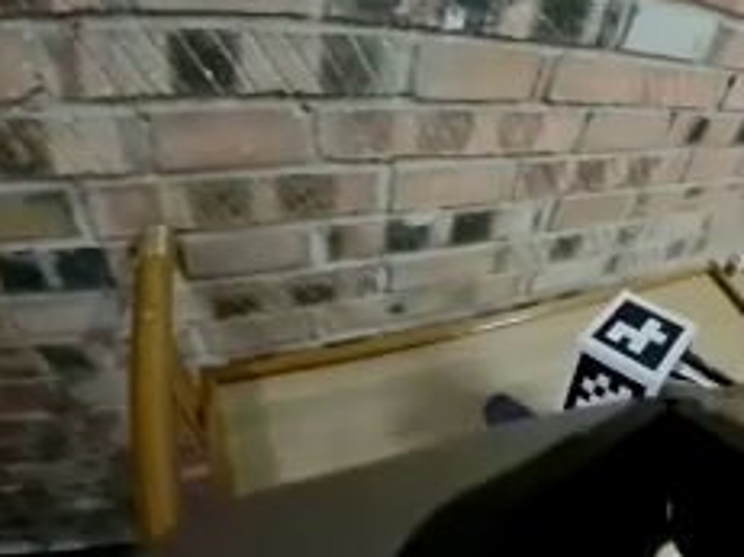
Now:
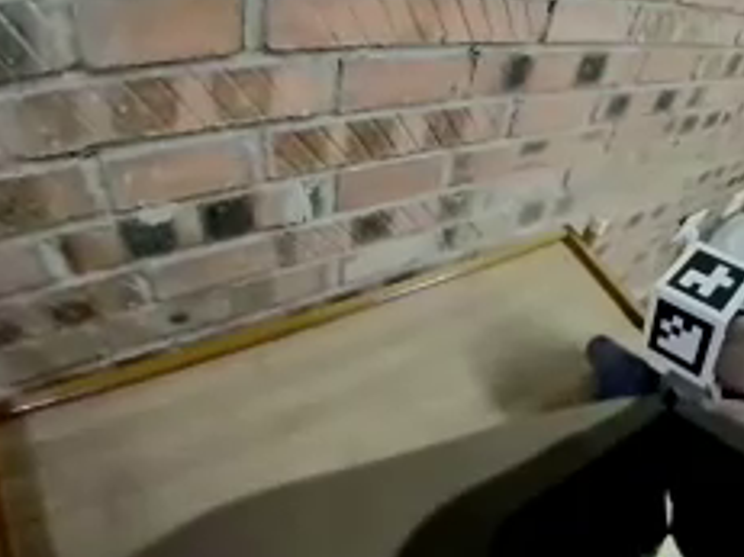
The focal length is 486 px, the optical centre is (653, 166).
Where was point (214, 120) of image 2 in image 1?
[493, 148]
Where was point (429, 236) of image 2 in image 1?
[600, 260]
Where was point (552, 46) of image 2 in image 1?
[725, 112]
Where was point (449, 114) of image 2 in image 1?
[646, 160]
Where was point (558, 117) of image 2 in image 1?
[716, 168]
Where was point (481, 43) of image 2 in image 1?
[680, 107]
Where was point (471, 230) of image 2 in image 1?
[631, 259]
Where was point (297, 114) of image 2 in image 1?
[549, 150]
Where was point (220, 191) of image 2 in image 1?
[475, 204]
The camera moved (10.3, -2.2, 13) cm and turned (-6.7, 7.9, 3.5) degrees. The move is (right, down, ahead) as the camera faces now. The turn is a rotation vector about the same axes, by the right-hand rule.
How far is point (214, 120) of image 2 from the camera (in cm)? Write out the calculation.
Match in image 1: (493, 148)
Lens distortion: too large to triangulate
Estimated depth ≈ 27.7 cm
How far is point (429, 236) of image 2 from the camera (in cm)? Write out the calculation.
Match in image 1: (600, 260)
Lens distortion: too large to triangulate
Estimated depth ≈ 54.4 cm
